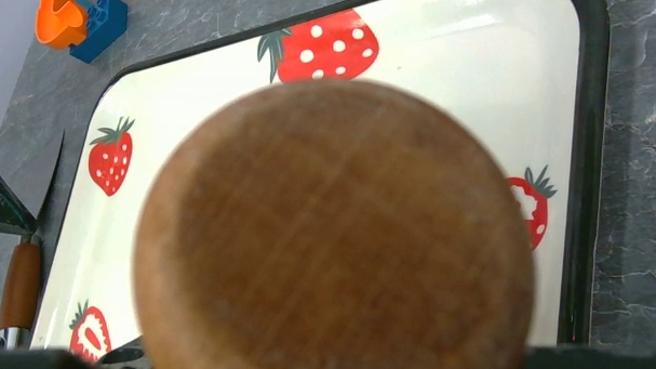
Is the handle @ (23, 278)'s width bigger than 5.2 centimetres? Write 1 for yes and 0 for no. Answer: 0
Guess how far the tray is from the lens. In cm, please. Answer: Roughly 19.0 centimetres from the viewpoint.
how far between the tray @ (481, 37) and the handle @ (23, 278)
In cm, please. Answer: 37.9 centimetres
The handle @ (23, 278): how long, in cm? Answer: Approximately 7.2 centimetres.
